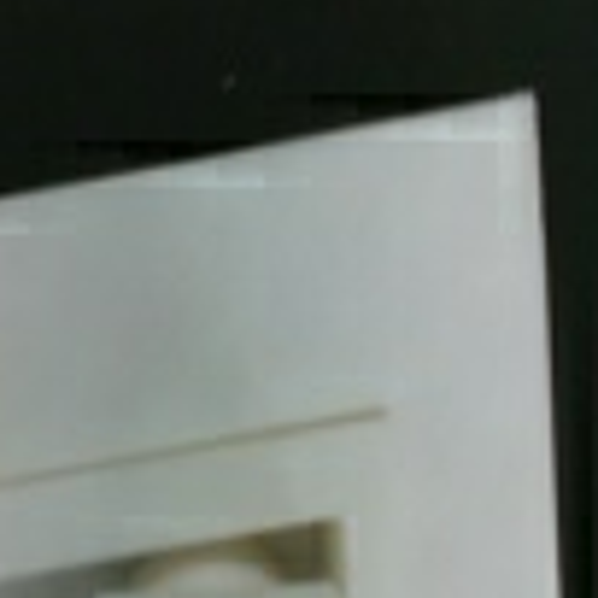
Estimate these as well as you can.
**Figure out whether pixel (313, 542) or pixel (518, 67) is nearer the camera.
A: pixel (518, 67)
B: pixel (313, 542)**
B

**How far from the camera would you say the white tabletop at (43, 354) is?
A: 61 millimeters
B: 224 millimeters
C: 117 millimeters
D: 429 millimeters**
C

**Check whether the distance from the camera to pixel (14, 225) is below 290 millimeters.
A: No
B: Yes**
B

